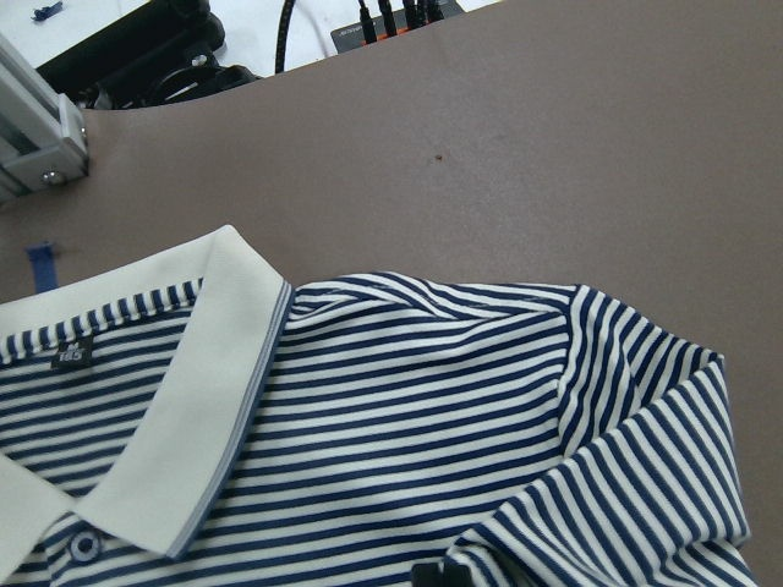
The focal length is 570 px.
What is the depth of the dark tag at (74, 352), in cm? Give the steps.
Real span ≈ 1.4 cm
Edge pixels: (56, 352), (91, 352)
Apparent span = 91 − 56 = 35 px
Depth = focal length × real span / apparent span = 570 × 1.4 / 35 = 22.8 cm
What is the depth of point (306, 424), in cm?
21.4
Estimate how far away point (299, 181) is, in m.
0.261
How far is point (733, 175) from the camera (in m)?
0.242
